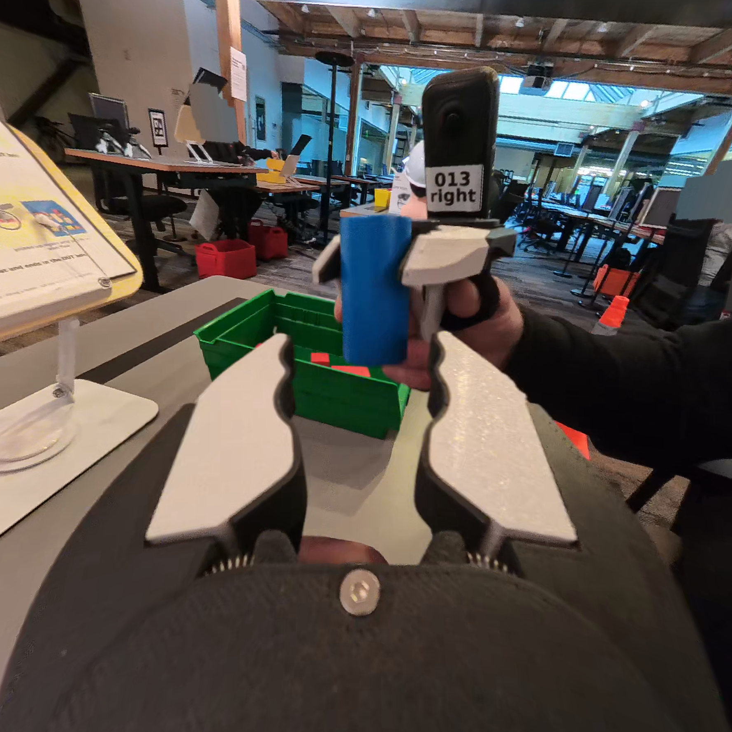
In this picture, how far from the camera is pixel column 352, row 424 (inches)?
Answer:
Roughly 17.8 inches.
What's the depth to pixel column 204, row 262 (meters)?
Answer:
Roughly 2.688 meters.
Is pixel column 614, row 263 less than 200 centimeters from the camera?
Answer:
No.
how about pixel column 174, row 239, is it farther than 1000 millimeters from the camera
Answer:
Yes.
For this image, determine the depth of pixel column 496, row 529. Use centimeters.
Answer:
Roughly 6.2 centimeters.
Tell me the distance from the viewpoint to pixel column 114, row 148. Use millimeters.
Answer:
Roughly 2088 millimeters.
